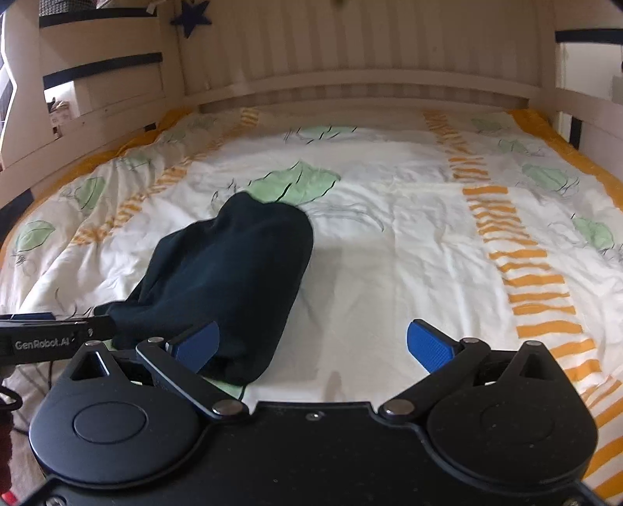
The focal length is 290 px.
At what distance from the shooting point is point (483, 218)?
0.407m

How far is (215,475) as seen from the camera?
37 millimetres

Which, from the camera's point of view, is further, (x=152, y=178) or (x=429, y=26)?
(x=429, y=26)

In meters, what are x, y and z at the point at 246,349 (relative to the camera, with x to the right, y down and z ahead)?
(-0.054, 0.074, 0.215)

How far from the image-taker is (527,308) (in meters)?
0.247

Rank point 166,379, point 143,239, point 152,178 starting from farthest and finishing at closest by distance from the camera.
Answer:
1. point 152,178
2. point 143,239
3. point 166,379

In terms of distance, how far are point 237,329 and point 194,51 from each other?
5.068 ft

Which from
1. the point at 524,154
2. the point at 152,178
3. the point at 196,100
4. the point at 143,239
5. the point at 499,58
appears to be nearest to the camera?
the point at 143,239

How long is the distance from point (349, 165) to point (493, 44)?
3.263ft

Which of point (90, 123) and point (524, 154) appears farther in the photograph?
point (90, 123)

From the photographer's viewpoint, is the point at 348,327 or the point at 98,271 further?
the point at 98,271

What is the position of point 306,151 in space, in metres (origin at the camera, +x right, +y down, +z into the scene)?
(-0.024, -0.280, 0.749)

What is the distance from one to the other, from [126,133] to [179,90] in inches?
17.25

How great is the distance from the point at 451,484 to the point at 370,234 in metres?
0.383

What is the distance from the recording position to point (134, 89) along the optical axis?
0.961 m

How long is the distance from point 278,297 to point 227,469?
225mm

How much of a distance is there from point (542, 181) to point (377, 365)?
601 mm

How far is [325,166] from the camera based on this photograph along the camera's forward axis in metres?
0.684

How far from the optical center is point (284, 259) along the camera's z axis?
0.960 feet

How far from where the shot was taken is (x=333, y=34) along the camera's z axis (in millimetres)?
998

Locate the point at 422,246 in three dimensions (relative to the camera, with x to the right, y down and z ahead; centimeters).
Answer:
(14.2, -1.1, 36.9)

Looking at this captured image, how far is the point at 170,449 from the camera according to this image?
4.0 centimetres

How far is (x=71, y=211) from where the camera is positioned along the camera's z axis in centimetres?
54.1
